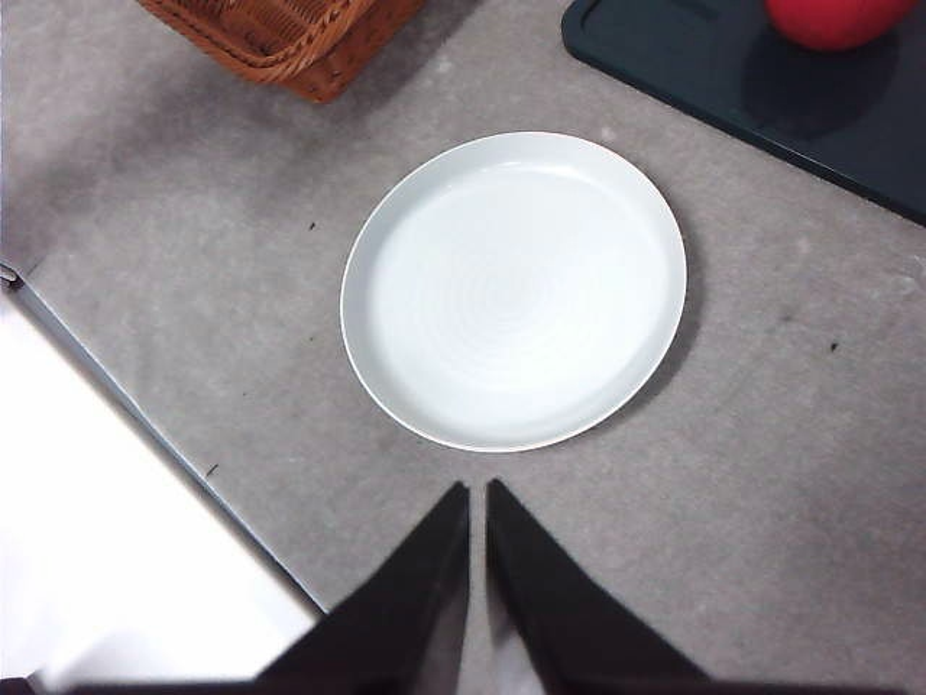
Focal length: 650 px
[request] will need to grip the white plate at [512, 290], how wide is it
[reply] 18.4 centimetres
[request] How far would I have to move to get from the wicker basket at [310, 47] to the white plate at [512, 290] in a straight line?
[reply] 18.6 centimetres
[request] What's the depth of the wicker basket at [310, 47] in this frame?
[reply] 38.2 centimetres
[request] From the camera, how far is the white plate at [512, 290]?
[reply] 35.9 centimetres
